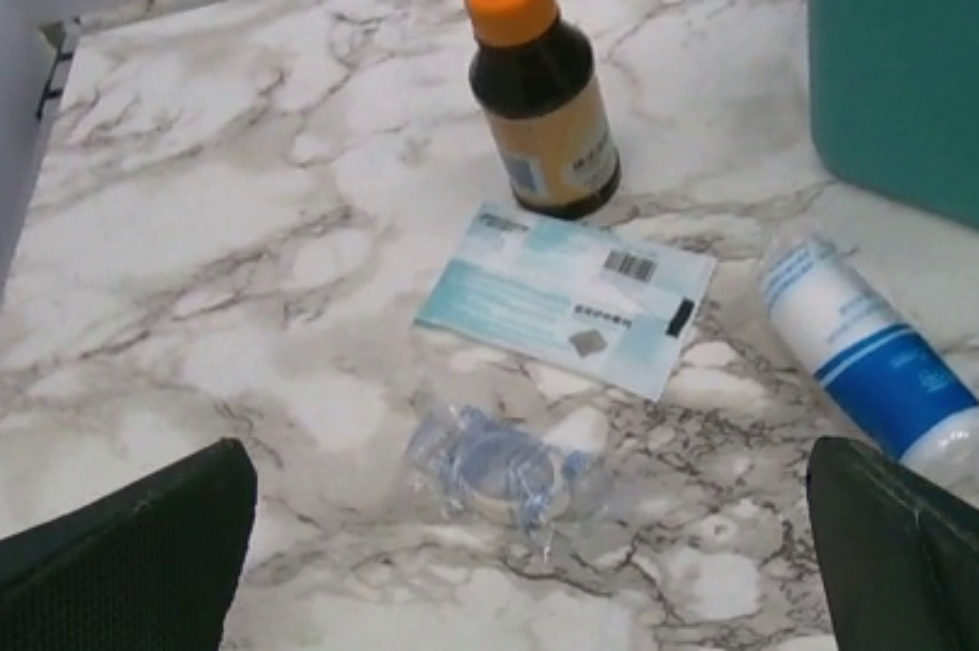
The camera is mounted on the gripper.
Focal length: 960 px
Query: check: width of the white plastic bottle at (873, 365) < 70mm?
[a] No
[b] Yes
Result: [b] Yes
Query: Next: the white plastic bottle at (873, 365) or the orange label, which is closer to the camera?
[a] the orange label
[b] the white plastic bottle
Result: [b] the white plastic bottle
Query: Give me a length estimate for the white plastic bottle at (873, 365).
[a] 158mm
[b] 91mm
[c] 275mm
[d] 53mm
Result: [b] 91mm
